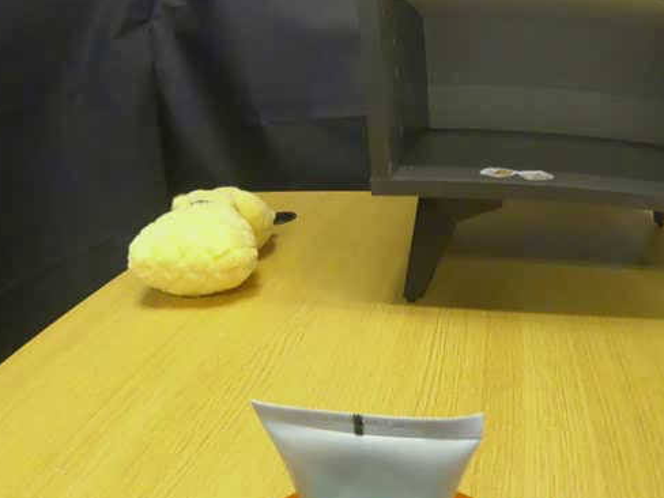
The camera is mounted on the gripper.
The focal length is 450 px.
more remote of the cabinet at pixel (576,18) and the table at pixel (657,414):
the cabinet
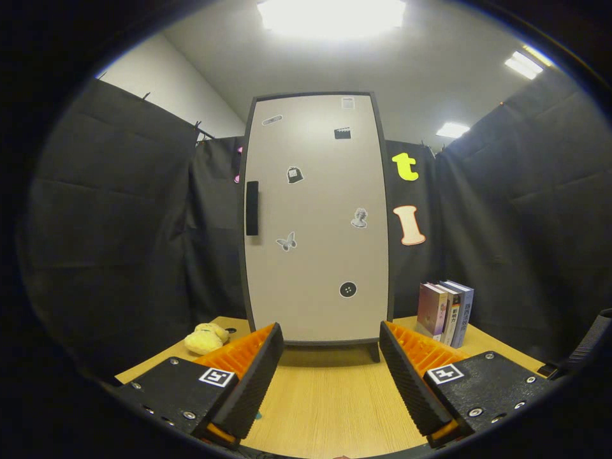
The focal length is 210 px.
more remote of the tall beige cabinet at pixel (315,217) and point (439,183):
point (439,183)
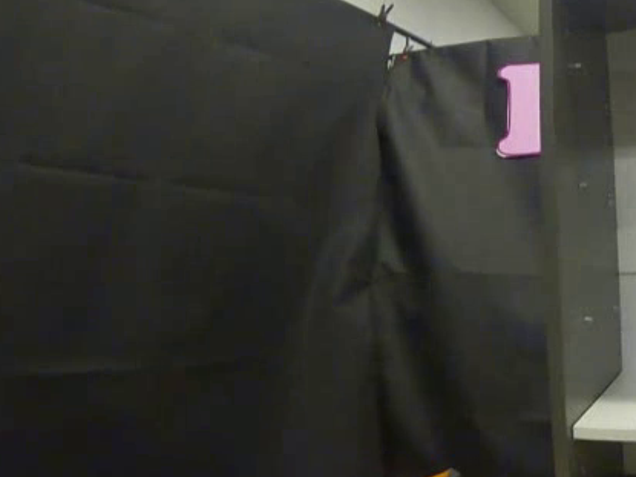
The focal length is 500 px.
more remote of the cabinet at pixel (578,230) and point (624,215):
point (624,215)
